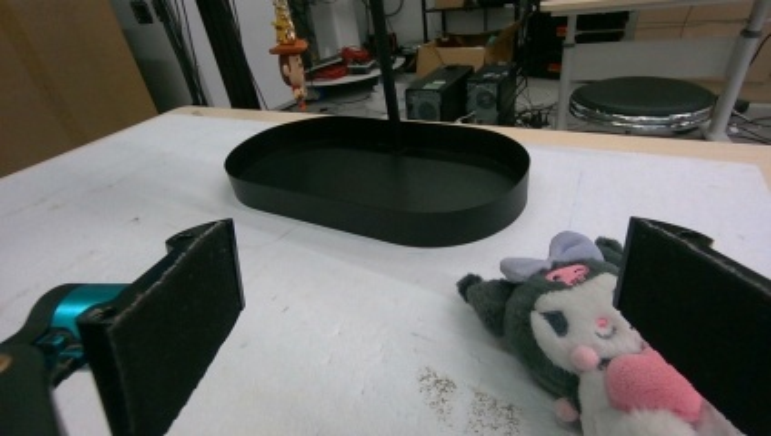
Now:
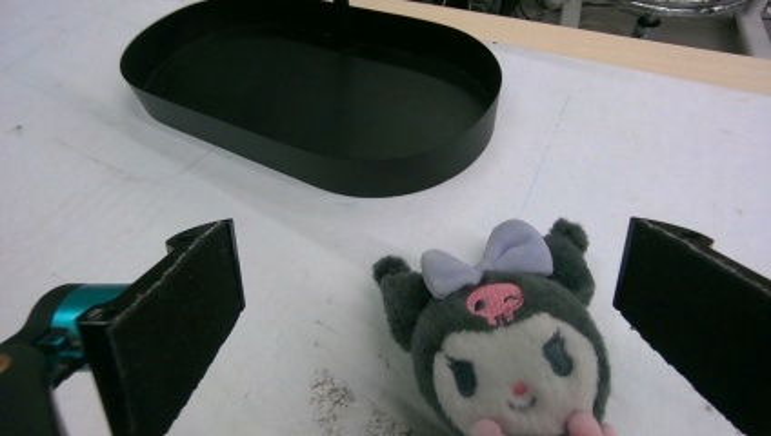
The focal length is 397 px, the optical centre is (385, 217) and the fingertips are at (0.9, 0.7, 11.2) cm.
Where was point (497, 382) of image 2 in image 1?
[584, 318]
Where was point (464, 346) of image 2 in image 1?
[553, 300]
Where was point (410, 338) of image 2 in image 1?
[502, 321]
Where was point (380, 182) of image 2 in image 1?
[444, 232]
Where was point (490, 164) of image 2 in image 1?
[530, 219]
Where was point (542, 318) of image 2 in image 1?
[607, 275]
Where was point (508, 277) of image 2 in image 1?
[572, 261]
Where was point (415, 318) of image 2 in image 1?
[503, 306]
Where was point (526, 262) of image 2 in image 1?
[583, 253]
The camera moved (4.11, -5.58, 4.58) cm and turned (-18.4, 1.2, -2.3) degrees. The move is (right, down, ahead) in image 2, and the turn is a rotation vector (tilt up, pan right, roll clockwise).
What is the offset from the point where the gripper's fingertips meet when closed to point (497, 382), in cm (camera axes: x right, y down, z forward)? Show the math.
Same point in image 1: (584, 318)
Lens distortion: small
With the camera's turn undone = (584, 318) rotated by (18.4, -1.2, 2.3) degrees = (566, 195)
Parallax in y = 195 - 382 = -187 px
Pixels from centre = 195 - 217 = -22 px
Depth = (focal length · move down - pixels from centre · move ahead) / parallax = (397 · (-5.58) - (-22) · 4.58) / (-187) = (-2215.26 - (-100.76)) / (-187) = -2114.5 / (-187) = 11.3 cm
Right of the camera = (x - centre x) · depth / focal length = (497 - 385) · 11.3 / 397 = 3.2 cm
Down from the camera = (y - centre y) · depth / focal length = (382 - 217) · 11.3 / 397 = 4.7 cm
Offset = (right, down, depth) - fingertips = (3.2, 4.7, 11.3) - (0.9, 0.7, 11.2) = (2.3, 4.0, 0.1) cm
Between the fingers? no
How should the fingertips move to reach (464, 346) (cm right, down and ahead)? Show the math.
Same point in image 1: (553, 300)
Lens distortion: small
With the camera's turn undone = (553, 300) rotated by (18.4, -1.2, 2.3) degrees = (540, 177)
Parallax in y = 177 - 346 = -169 px
Pixels from centre = 177 - 217 = -40 px
Depth = (focal length · move down - pixels from centre · move ahead) / parallax = (397 · (-5.58) - (-40) · 4.58) / (-169) = (-2215.26 - (-183.2)) / (-169) = -2032.06 / (-169) = 12.0 cm
Right of the camera = (x - centre x) · depth / focal length = (464 - 385) · 12.0 / 397 = 2.4 cm
Down from the camera = (y - centre y) · depth / focal length = (346 - 217) · 12.0 / 397 = 3.9 cm
Offset = (right, down, depth) - fingertips = (2.4, 3.9, 12.0) - (0.9, 0.7, 11.2) = (1.5, 3.2, 0.8) cm
Between the fingers? no
